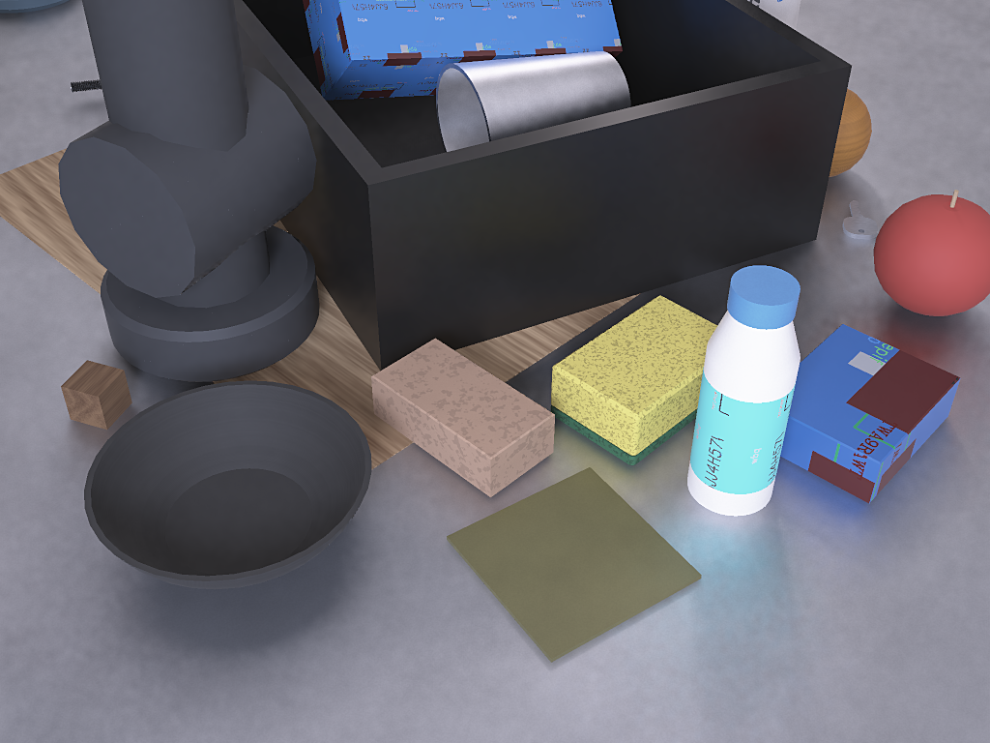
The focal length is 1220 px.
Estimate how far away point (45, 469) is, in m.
0.618
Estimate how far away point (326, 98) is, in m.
0.808
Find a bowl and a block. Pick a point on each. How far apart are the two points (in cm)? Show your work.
Bowl: pixel (228, 484), depth: about 60.5 cm
Block: pixel (97, 395), depth: about 62.7 cm
Gap across the image: about 8.5 cm
Depth gap = 62.7 - 60.5 = 2.2 cm
Straight-line distance = sqrt(gap across the image^2 + depth gap^2) = sqrt(8.5^2 + 2.2^2) = 8.8 cm
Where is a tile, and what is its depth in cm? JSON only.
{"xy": [572, 562], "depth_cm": 56.9}
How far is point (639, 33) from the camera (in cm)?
87.8
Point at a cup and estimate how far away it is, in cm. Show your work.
Pixel: (525, 95)
Opposite edges: (436, 110), (619, 66)
Apparent span = sqrt((619 - 436)^2 + (110 - 66)^2) = 188 px
Real span: about 12.6 cm
Depth = focal length * real span / apparent span = 1220 * 12.6 / 188 = 81.8 cm
